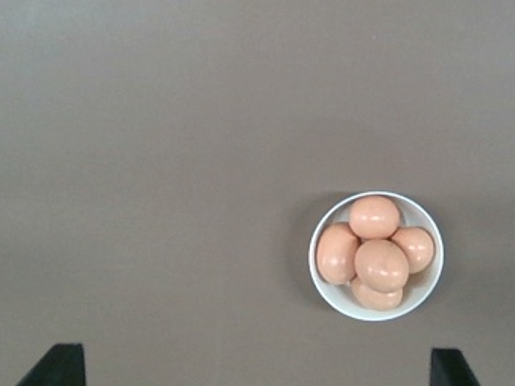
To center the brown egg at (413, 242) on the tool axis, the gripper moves 11.3 cm right and 6.6 cm down.
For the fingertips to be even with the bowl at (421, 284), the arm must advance 35.6 cm.
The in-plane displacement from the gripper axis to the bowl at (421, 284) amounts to 12.3 cm right and 10.7 cm down.
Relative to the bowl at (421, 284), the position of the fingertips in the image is lower.
